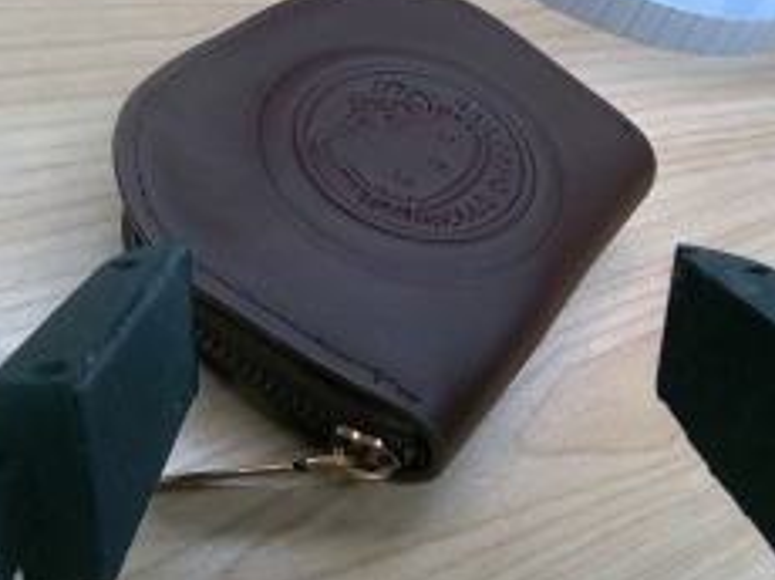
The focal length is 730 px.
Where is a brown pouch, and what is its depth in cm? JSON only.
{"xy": [392, 177], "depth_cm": 13.8}
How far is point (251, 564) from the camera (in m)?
0.115
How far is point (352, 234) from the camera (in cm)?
12.8
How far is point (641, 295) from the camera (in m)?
0.175
